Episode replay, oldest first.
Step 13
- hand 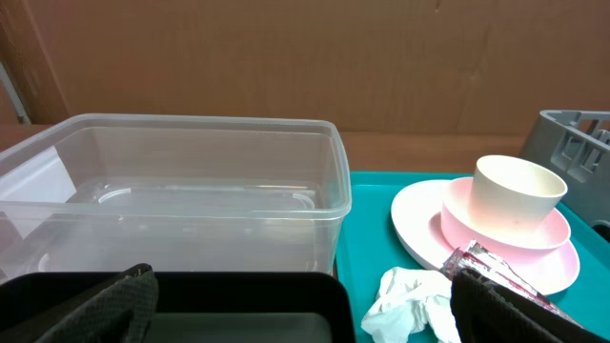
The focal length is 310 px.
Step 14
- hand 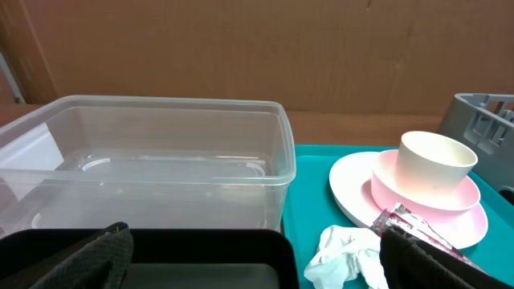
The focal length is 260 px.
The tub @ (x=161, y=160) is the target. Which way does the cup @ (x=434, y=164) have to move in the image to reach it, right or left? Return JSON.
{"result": "left"}
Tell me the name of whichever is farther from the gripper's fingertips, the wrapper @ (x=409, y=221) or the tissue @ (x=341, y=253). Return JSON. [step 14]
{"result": "wrapper"}
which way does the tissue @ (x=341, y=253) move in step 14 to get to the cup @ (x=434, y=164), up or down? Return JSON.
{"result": "up"}
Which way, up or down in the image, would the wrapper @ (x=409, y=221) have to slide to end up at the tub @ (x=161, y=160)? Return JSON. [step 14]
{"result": "up"}
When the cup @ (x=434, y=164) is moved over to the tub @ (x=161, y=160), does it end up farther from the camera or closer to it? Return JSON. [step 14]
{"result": "farther"}
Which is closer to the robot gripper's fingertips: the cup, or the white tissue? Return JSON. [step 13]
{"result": "white tissue"}
